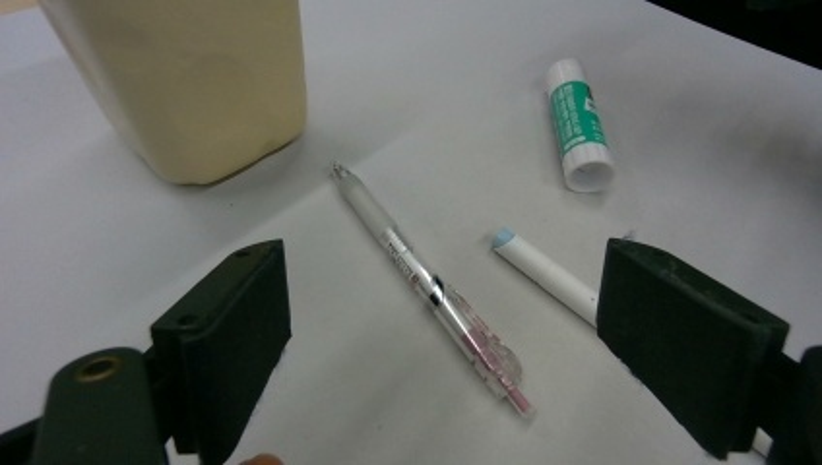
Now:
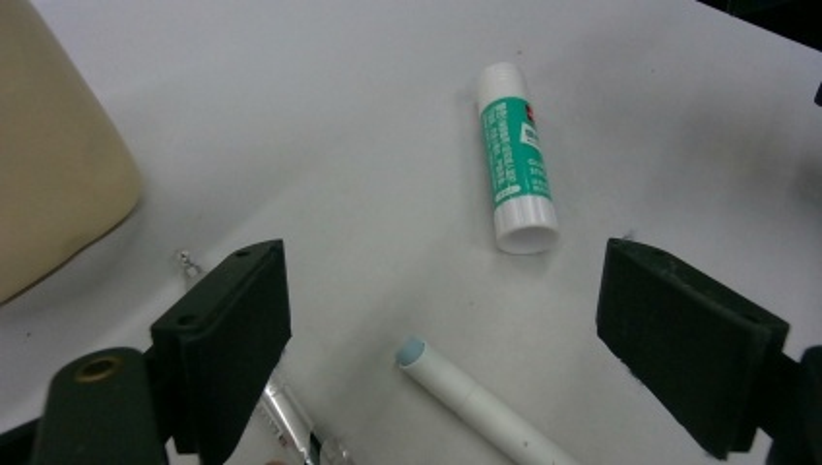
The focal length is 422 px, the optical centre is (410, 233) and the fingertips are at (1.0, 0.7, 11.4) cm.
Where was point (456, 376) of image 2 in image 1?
[537, 255]
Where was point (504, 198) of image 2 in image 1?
[572, 145]
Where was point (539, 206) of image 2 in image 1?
[600, 148]
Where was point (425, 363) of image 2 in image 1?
[513, 246]
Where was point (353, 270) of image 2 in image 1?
[456, 189]
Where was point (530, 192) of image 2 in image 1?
[593, 140]
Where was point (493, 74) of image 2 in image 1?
[561, 66]
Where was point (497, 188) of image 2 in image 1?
[566, 140]
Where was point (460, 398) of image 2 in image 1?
[540, 270]
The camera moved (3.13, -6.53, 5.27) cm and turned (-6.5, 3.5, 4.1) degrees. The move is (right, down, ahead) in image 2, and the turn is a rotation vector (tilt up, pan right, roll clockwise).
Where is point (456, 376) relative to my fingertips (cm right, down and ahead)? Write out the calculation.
Same point in image 1: (537, 255)
Lens distortion: small
Without the rotation = (537, 255) rotated by (6.5, -3.5, -4.1) degrees = (509, 199)
Shift in y = 199 - 376 = -177 px
Pixels from centre = 199 - 233 = -34 px
Depth = (focal length * move down - pixels from centre * move ahead) / shift = (422 * (-6.53) - (-34) * 5.27) / (-177) = (-2755.66 - (-179.18)) / (-177) = -2576.48 / (-177) = 14.6 cm
Right of the camera = (x - centre x) * depth / focal length = (456 - 410) * 14.6 / 422 = 1.6 cm
Down from the camera = (y - centre y) * depth / focal length = (376 - 233) * 14.6 / 422 = 4.9 cm
From the fingertips = (right, down, depth) - fingertips = (1.6, 4.9, 14.6) - (1.0, 0.7, 11.4) = (0.6, 4.2, 3.2) cm
Between the fingers? no
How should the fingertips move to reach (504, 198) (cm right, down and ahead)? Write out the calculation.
Same point in image 1: (572, 145)
Lens distortion: small
Without the rotation = (572, 145) rotated by (6.5, -3.5, -4.1) degrees = (539, 85)
Shift in y = 85 - 198 = -113 px
Pixels from centre = 85 - 233 = -148 px
Depth = (focal length * move down - pixels from centre * move ahead) / shift = (422 * (-6.53) - (-148) * 5.27) / (-113) = (-2755.66 - (-779.96)) / (-113) = -1975.7 / (-113) = 17.5 cm
Right of the camera = (x - centre x) * depth / focal length = (504 - 410) * 17.5 / 422 = 3.9 cm
Down from the camera = (y - centre y) * depth / focal length = (198 - 233) * 17.5 / 422 = -1.5 cm
From the fingertips = (right, down, depth) - fingertips = (3.9, -1.5, 17.5) - (1.0, 0.7, 11.4) = (2.9, -2.2, 6.1) cm
Between the fingers? no
